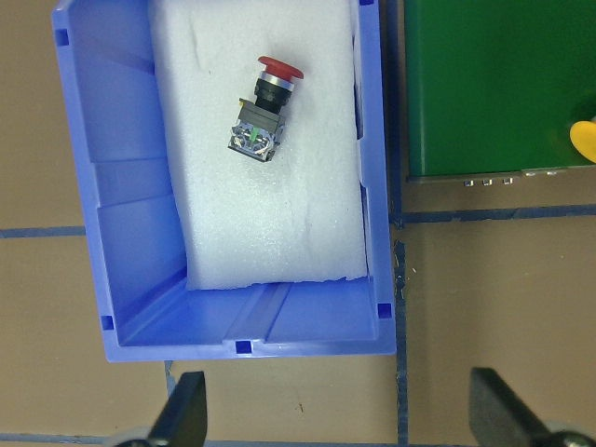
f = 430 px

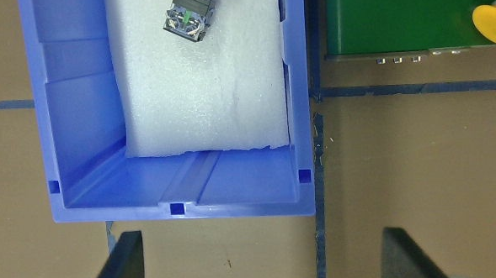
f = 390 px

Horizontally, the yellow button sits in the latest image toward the right.
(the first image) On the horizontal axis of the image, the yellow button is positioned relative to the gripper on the right.
